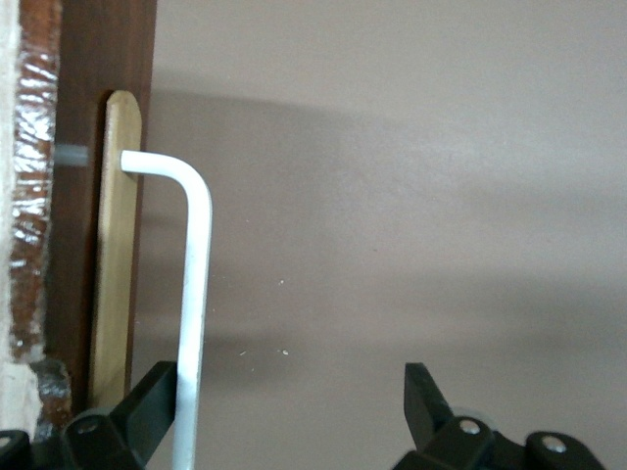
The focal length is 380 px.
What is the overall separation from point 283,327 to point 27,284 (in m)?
0.204

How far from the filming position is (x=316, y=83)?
0.938ft

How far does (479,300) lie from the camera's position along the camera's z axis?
30.9cm

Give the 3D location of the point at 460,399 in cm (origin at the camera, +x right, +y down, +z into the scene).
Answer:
(11.9, 13.3, 31.1)

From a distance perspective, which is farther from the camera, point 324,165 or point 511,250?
point 511,250

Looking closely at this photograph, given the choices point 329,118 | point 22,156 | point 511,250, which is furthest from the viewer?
point 511,250

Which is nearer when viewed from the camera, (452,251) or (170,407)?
(170,407)

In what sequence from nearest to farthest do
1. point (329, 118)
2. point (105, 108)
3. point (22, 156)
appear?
1. point (22, 156)
2. point (105, 108)
3. point (329, 118)

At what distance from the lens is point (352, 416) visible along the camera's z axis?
0.302m

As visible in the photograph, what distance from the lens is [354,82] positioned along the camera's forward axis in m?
0.289

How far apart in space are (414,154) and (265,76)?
128mm

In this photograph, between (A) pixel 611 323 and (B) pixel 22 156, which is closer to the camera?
(B) pixel 22 156

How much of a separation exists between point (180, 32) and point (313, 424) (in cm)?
31.2

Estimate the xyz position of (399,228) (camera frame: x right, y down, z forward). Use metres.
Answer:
(0.065, -0.008, 0.299)

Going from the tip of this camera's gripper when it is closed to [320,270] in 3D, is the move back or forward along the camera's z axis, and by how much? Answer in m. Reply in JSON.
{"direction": "forward", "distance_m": 0.129}

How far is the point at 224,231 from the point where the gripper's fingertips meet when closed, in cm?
14.9

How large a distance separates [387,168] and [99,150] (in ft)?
0.698

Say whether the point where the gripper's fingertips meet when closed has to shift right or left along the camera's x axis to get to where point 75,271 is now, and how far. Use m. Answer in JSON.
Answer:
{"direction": "left", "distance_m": 0.066}

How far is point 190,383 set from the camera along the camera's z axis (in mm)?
136

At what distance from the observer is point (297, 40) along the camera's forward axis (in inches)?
11.12

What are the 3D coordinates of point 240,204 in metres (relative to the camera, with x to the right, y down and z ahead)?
(-0.057, -0.026, 0.284)

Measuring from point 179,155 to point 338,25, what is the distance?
0.505 ft

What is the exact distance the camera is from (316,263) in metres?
0.293

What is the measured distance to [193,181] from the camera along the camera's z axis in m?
0.128

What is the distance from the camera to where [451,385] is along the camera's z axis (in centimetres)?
31.0

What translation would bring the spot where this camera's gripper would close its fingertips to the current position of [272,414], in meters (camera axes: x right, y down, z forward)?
(-0.024, 0.074, 0.130)

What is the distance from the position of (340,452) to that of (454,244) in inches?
7.49
